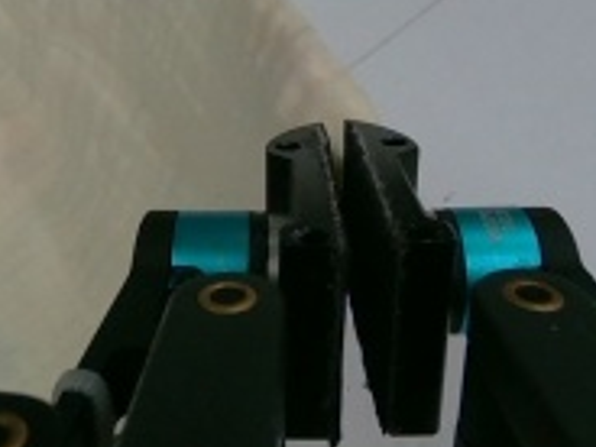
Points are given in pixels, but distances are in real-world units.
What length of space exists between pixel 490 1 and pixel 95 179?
14.7cm

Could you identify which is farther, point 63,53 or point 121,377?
point 63,53

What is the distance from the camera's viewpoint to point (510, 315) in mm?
68

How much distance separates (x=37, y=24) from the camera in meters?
0.226

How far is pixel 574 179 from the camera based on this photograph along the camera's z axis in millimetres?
210

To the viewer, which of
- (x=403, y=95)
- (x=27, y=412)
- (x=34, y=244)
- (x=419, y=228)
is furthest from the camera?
(x=403, y=95)

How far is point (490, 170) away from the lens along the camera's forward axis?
21.2 centimetres

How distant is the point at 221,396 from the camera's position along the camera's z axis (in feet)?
0.190

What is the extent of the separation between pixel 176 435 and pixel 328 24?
8.03 inches

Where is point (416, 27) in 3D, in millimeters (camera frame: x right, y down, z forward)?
(40, -67, 238)

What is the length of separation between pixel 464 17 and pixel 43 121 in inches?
5.73

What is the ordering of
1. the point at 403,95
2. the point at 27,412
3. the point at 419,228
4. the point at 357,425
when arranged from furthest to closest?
the point at 403,95, the point at 357,425, the point at 419,228, the point at 27,412

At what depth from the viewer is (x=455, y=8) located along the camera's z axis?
242 millimetres

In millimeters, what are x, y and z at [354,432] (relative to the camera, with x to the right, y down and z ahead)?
(14, 51, 179)

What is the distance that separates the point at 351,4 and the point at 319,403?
7.47 inches

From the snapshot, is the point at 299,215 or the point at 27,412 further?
the point at 299,215

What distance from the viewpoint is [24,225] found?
0.205 metres

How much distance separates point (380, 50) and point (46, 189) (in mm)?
117

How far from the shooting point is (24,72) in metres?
0.229

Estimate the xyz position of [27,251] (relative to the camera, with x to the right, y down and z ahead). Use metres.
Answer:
(-0.078, 0.008, 0.201)

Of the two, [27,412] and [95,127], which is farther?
[95,127]

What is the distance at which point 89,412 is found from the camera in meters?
0.064
